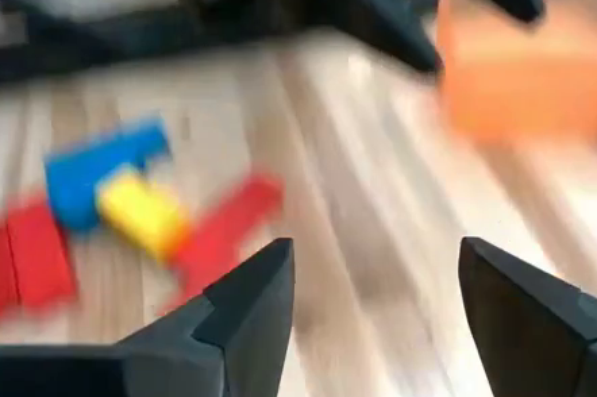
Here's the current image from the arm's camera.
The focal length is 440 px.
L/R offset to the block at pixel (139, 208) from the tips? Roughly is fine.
The arm's lateral step to align the jaws with the block at pixel (139, 208) is 14 cm to the left.
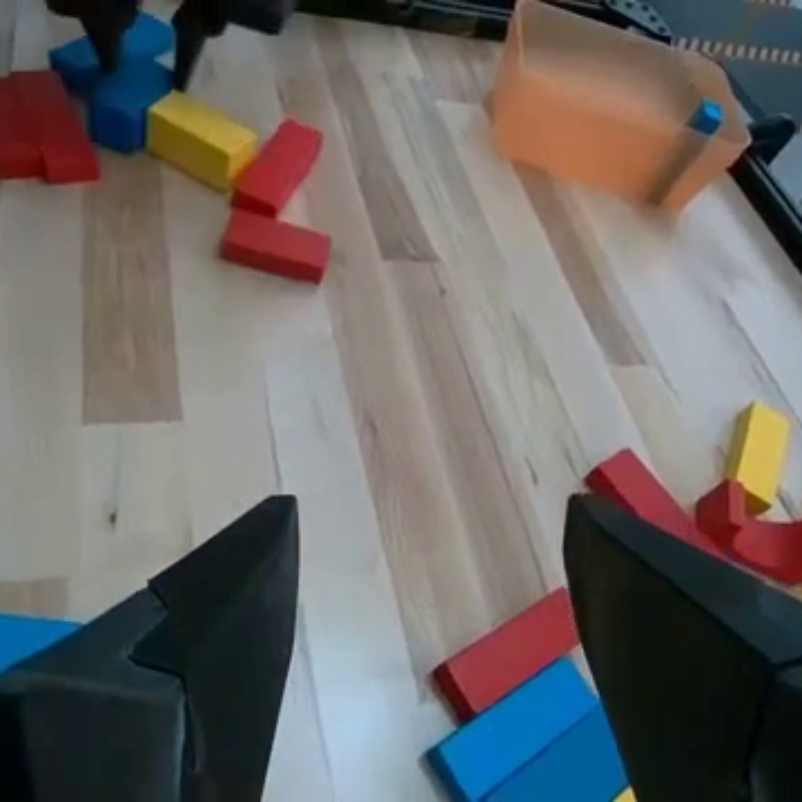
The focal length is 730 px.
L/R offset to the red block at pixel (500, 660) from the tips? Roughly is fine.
The arm's lateral step to align the jaws with the red block at pixel (500, 660) is 5 cm to the right.
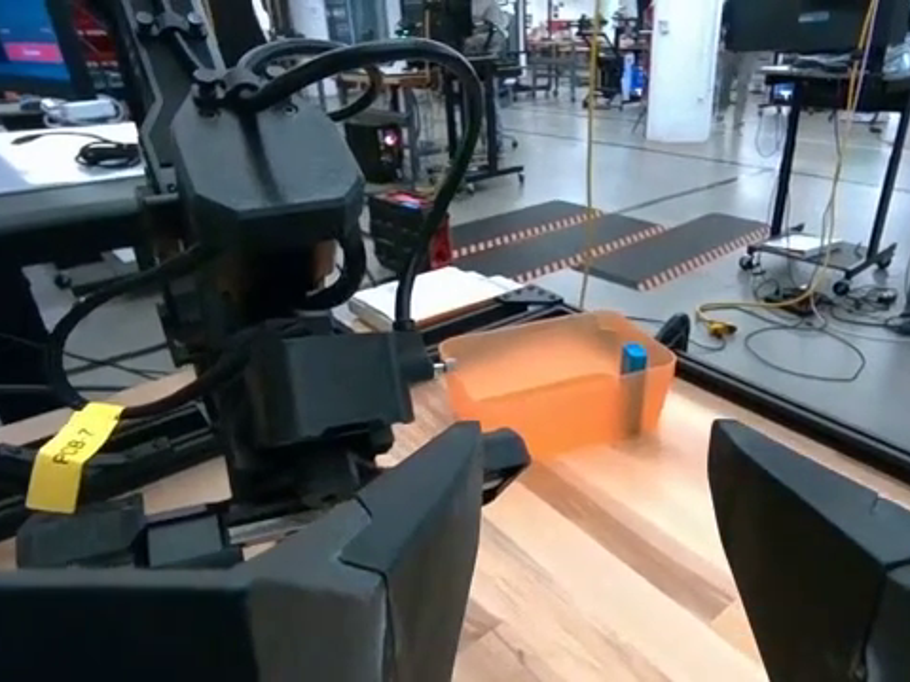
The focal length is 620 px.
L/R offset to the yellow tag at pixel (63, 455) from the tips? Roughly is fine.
The arm's lateral step to align the jaws with the yellow tag at pixel (63, 455) is 15 cm to the left.
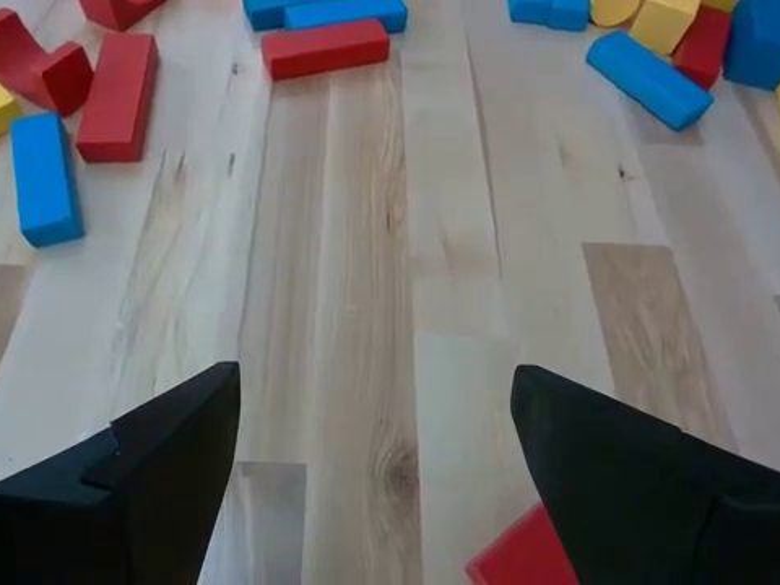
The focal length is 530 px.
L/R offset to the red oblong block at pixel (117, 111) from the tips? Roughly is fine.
The arm's lateral step to align the jaws with the red oblong block at pixel (117, 111) is 13 cm to the left.
